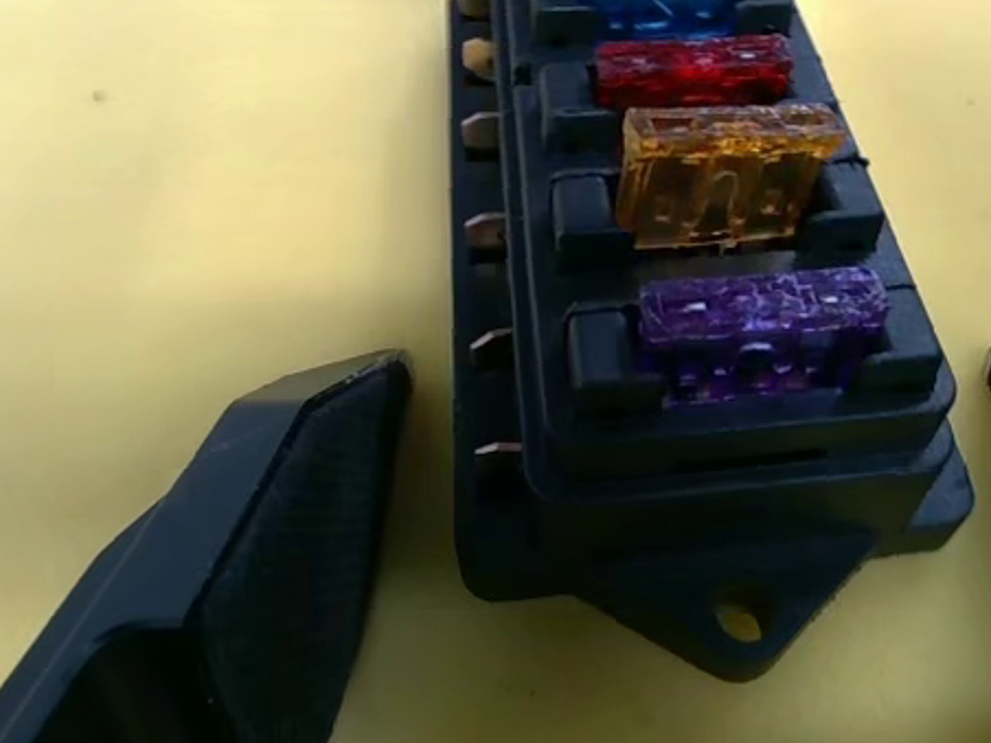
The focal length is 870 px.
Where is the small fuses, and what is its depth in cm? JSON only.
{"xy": [687, 73], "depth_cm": 9.7}
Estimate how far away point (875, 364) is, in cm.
7.6
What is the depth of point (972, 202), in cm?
12.4
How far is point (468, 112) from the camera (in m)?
0.125
